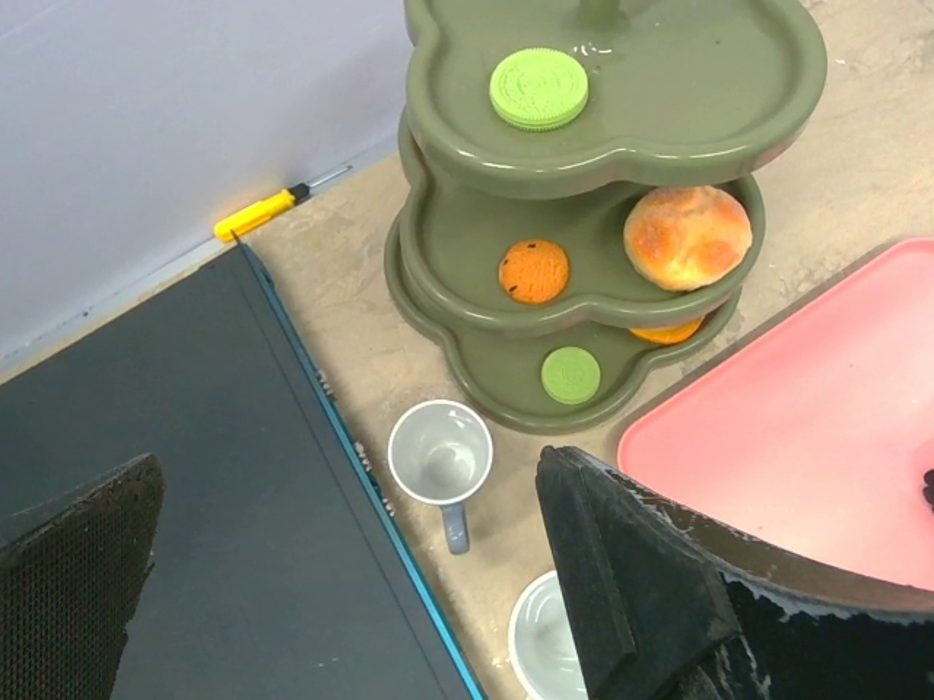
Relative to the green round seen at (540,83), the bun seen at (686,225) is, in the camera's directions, 9 centimeters to the right, 5 centimeters down and 6 centimeters forward.
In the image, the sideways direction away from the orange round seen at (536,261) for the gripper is left.
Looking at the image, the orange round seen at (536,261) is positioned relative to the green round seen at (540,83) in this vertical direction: down.
